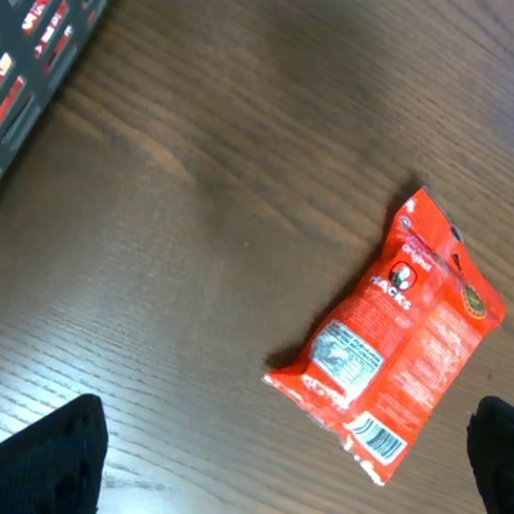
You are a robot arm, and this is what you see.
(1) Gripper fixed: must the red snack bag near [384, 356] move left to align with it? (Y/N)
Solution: Y.
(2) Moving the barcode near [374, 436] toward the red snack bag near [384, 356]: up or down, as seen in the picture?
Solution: Up.
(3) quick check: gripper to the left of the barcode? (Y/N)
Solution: Y.
